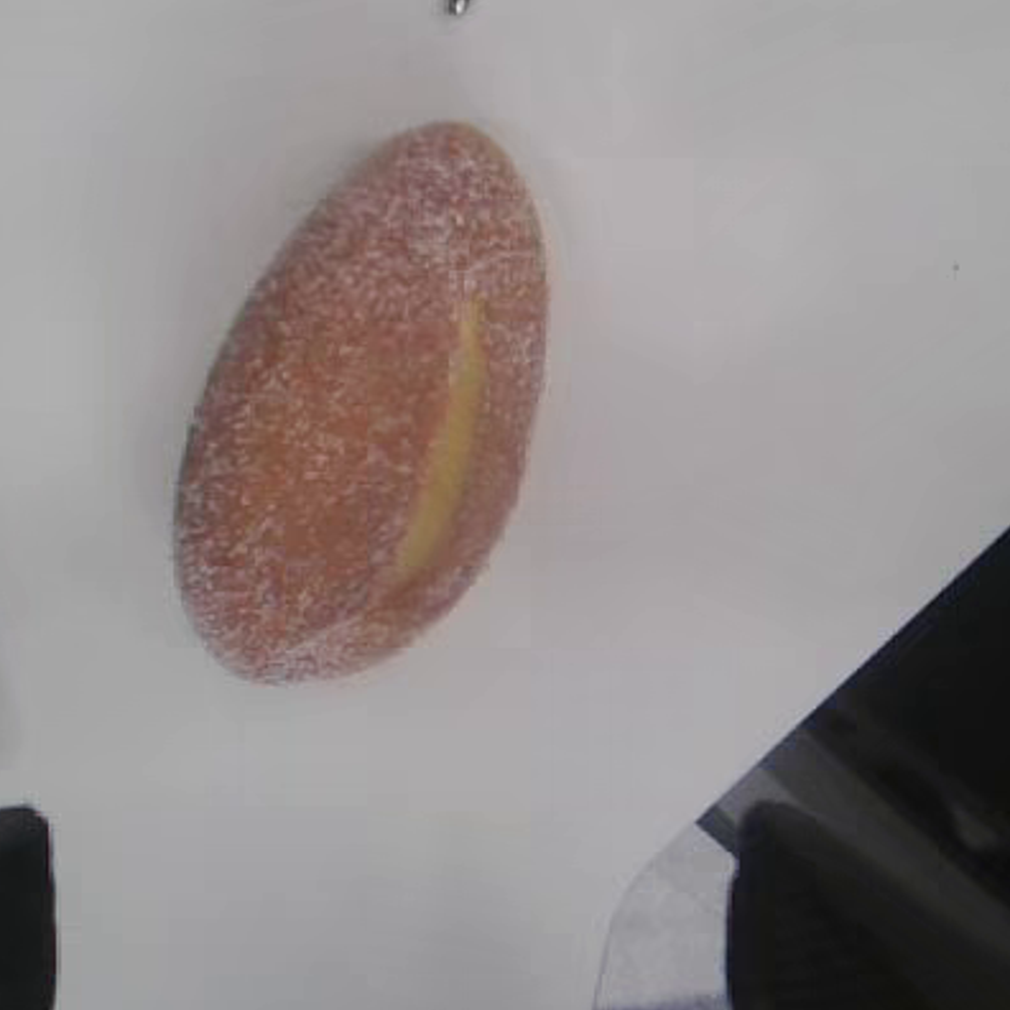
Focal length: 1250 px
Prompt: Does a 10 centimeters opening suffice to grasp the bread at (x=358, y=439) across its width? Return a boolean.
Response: true

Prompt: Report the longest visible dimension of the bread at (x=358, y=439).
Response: Probably 10.9 centimeters.

